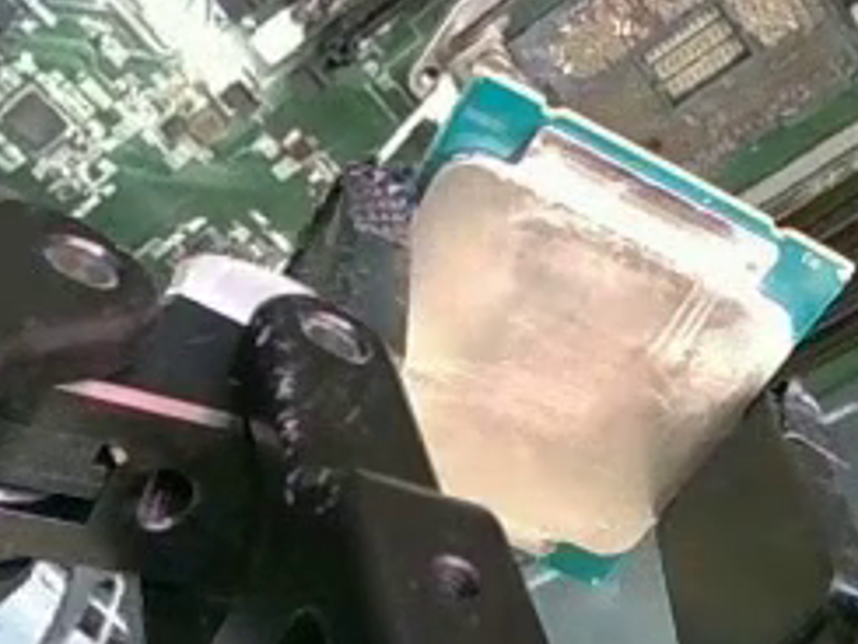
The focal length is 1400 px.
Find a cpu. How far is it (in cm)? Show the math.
Position in the image: (565, 358)
Edge pixels: (407, 253), (728, 426)
Size in the image = √((728 − 407)² + (426 − 253)²) = 365 px
True size ≈ 4.0 cm
Distance = focal length × true size / size in the image = 1400 × 4.0 / 365 = 15.3 cm
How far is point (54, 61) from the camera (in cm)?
29.1
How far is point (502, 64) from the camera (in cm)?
28.2
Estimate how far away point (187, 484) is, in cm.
10.9
